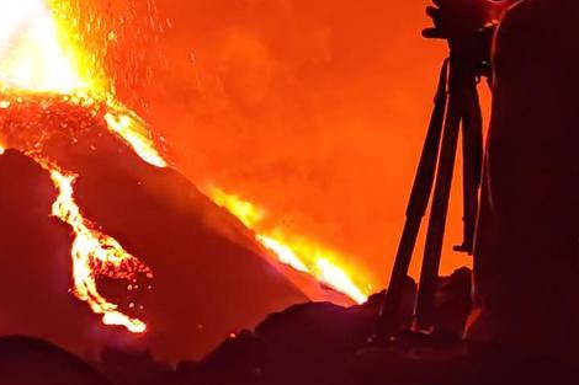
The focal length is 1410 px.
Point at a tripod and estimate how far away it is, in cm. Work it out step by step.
Pixel: (436, 180)
Endpoints: (389, 336), (478, 32)
Apparent span = sqrt((478 - 389)**2 + (336 - 32)**2) = 317 px
Physical span ~ 54.2 cm
Depth = focal length * physical span / apparent span = 1410 * 54.2 / 317 = 241.1 cm
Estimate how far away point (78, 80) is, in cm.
357.1
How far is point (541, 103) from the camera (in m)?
1.832
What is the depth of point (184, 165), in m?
3.628
